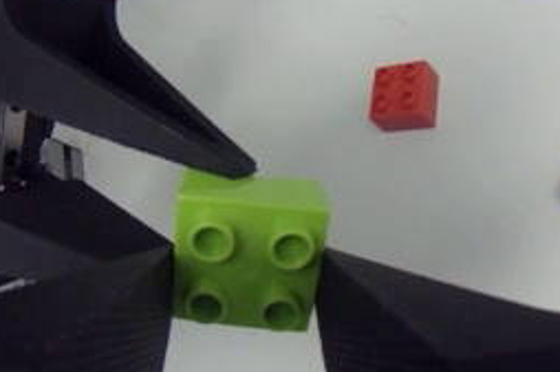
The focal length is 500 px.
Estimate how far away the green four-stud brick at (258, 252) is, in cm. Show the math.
Actual span: about 3.0 cm
Edge pixels: (173, 244), (317, 258)
Apparent span = sqrt((317 - 173)^2 + (258 - 244)^2) = 145 px
Depth = focal length * actual span / apparent span = 500 * 3.0 / 145 = 10.3 cm
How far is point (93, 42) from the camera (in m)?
0.159
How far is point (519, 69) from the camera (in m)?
0.230
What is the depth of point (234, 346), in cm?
28.0
